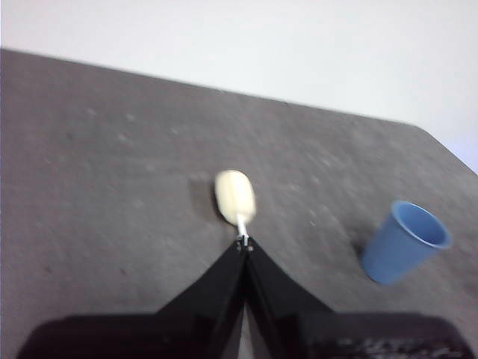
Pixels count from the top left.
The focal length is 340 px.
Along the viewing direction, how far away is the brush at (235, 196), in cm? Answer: ~44.2 cm
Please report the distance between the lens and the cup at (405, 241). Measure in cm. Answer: ~43.5 cm
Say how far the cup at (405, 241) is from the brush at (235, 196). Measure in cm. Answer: ~22.4 cm
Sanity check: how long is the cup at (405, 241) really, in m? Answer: ~0.122 m
